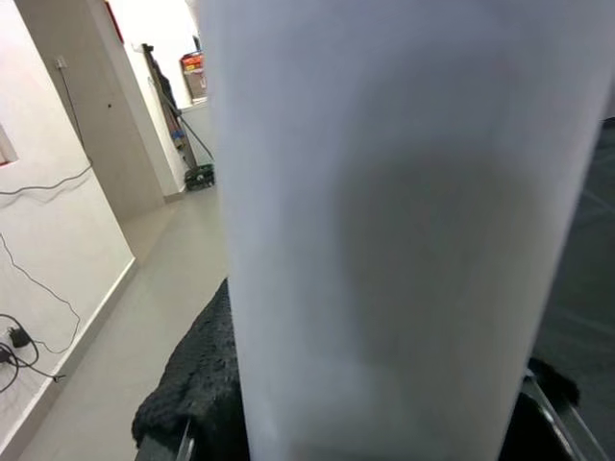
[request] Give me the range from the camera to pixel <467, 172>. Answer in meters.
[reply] 0.05 m.
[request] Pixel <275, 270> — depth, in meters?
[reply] 0.06 m.
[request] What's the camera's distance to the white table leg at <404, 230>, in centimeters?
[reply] 5 cm.
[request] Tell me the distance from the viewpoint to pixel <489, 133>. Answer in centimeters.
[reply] 5 cm.
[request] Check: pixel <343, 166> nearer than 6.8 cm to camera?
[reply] Yes.
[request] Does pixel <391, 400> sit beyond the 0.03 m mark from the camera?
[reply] Yes.
